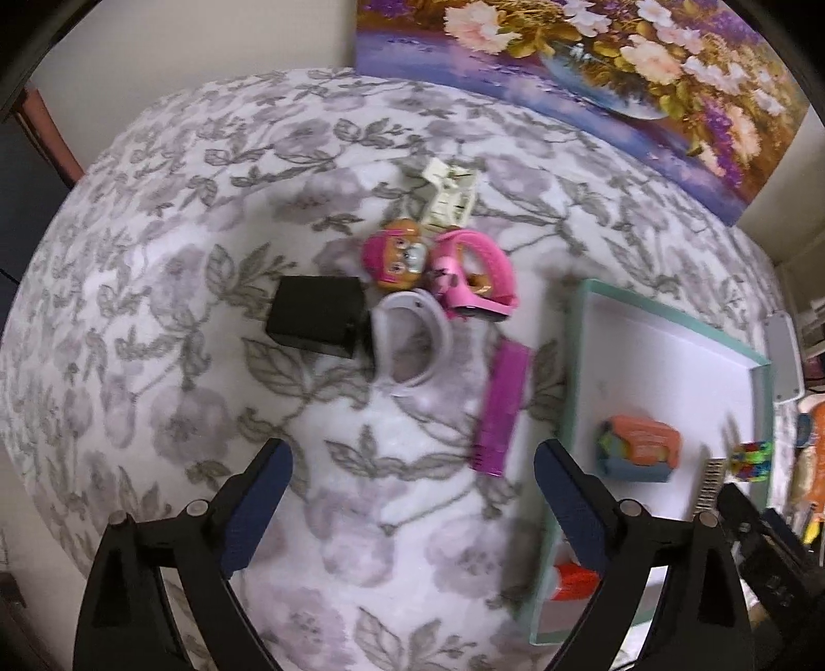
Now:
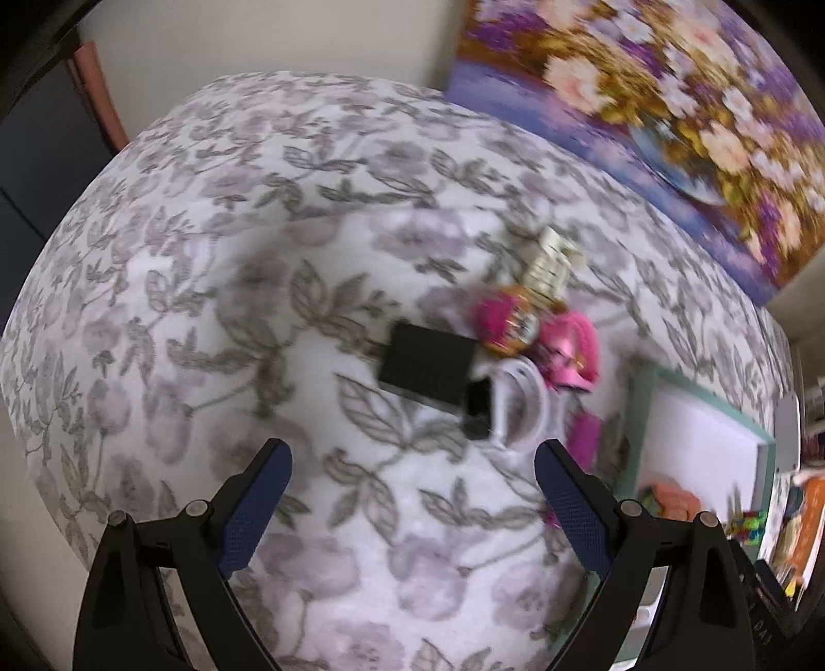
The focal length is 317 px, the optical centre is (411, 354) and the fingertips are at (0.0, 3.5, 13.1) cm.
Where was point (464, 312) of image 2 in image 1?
[358, 258]
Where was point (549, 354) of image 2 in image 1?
[438, 278]
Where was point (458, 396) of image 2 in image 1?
[342, 335]
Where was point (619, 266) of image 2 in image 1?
[539, 188]
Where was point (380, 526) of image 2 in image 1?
[293, 482]
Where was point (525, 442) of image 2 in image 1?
[428, 375]
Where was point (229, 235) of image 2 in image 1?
[157, 237]
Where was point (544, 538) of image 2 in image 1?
[478, 488]
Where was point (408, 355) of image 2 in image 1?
[288, 304]
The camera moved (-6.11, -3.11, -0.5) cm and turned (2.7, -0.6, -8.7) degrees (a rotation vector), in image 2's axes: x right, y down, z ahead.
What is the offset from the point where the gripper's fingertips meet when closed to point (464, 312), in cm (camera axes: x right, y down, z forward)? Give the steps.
Match in image 1: (358, 258)
Lens distortion: small
Without the rotation = (358, 258) rotated by (-2.7, 0.6, 8.7) degrees = (376, 268)
Disparity in x = 376 - 464 = -88 px
Pixels from centre = 376 - 411 = -35 px
Depth = (focal length * move right - pixels from centre * move ahead) / disparity = (317 * (-6.11) - (-35) * (-0.5)) / (-88) = (-1936.87 - 17.5) / (-88) = -1954.37 / (-88) = 22.2 cm
Right of the camera: about 3.8 cm
Down from the camera: about -3.1 cm
Offset = (right, down, depth) - fingertips = (3.8, -3.1, 22.2) - (0.0, 3.5, 13.1) = (3.8, -6.6, 9.1) cm
Between the fingers? no
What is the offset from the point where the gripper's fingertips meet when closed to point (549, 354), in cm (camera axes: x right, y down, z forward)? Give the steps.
Match in image 1: (438, 278)
Lens distortion: too large to triangulate
Depth: about 17.6 cm
Right of the camera: about 8.2 cm
Down from the camera: about 0.0 cm
Offset = (right, down, depth) - fingertips = (8.2, 0.0, 17.6) - (0.0, 3.5, 13.1) = (8.2, -3.5, 4.5) cm
Between the fingers? no
